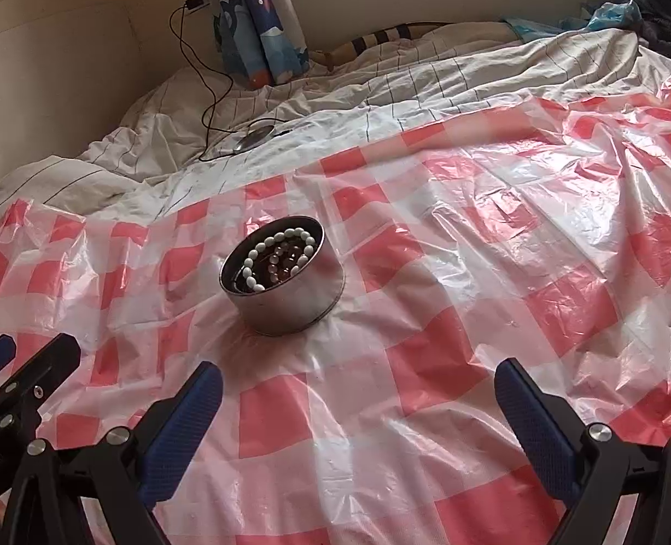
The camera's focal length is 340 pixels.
Query: Measure the straight-line distance from the spot at (339, 354) to the spot at (541, 375). Use inches.
Result: 5.2 inches
Query: Hey, which is nearer the camera, the spot at (397, 52) or the tin?
Result: Going with the tin.
